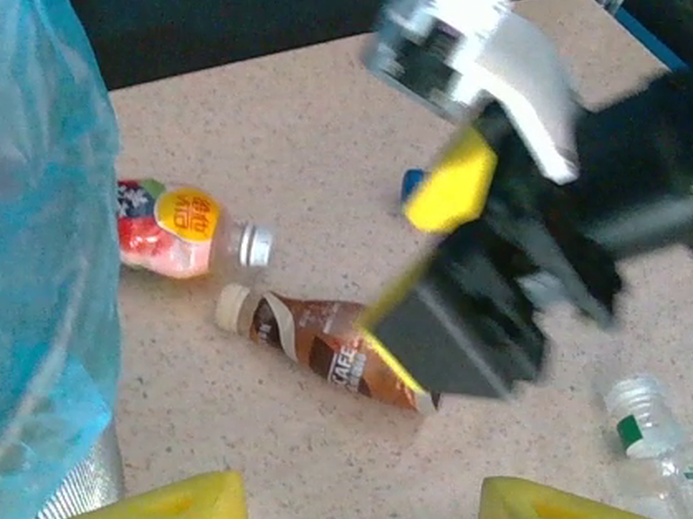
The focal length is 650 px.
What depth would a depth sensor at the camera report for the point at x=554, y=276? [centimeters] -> 20.6
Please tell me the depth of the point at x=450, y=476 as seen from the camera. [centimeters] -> 42.8
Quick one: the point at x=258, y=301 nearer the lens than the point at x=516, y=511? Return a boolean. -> false
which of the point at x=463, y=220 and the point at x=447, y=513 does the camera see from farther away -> point at x=447, y=513
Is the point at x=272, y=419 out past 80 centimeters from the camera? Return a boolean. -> false
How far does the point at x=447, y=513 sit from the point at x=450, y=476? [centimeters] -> 2.4
